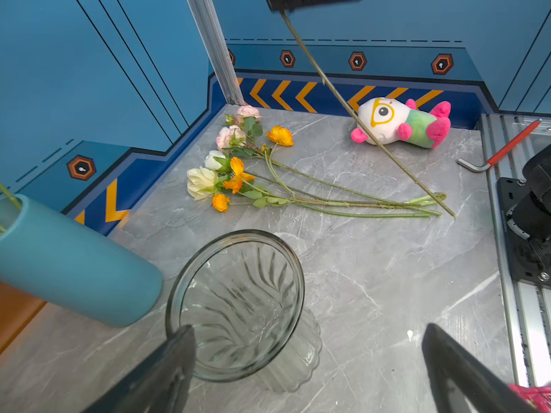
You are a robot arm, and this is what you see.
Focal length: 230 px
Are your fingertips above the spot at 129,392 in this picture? Yes.
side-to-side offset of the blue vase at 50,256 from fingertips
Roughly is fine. Probably 28 centimetres left.
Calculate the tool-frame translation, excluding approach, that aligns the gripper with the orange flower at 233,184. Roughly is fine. Go 14 centimetres left and 9 centimetres down.
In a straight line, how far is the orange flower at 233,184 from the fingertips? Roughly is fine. Estimated at 41 centimetres.
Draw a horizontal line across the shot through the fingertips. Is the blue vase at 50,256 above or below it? In the shot, the blue vase at 50,256 is above the fingertips.
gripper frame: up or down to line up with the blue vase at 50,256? It's down in the gripper's frame.
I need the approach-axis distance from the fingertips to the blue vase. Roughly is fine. Still 15 centimetres.
